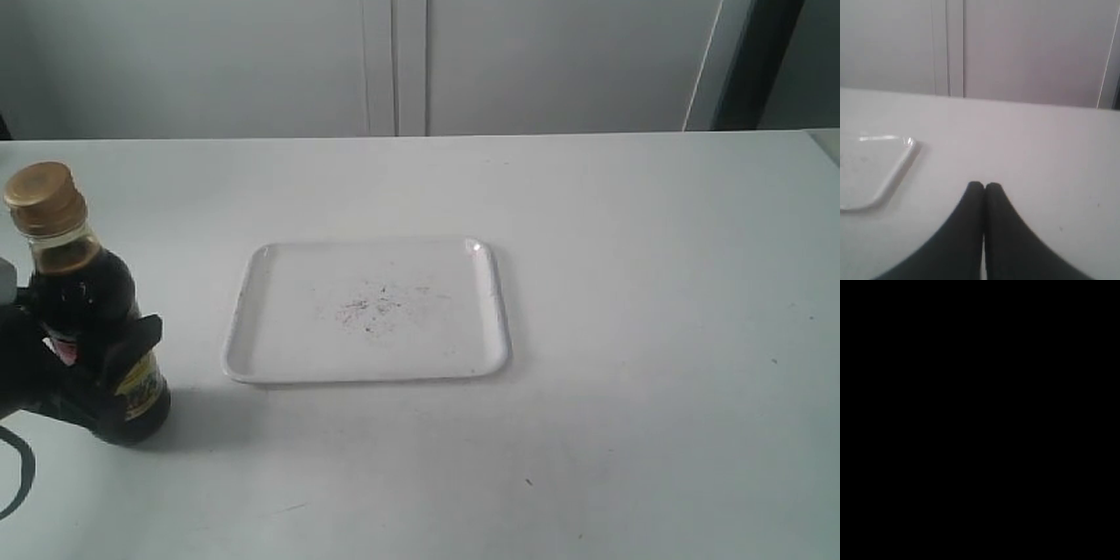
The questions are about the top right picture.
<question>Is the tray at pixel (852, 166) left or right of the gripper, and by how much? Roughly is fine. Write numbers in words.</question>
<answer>Twenty-one centimetres left.</answer>
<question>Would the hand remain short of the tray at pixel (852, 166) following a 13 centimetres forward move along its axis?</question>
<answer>Yes.</answer>
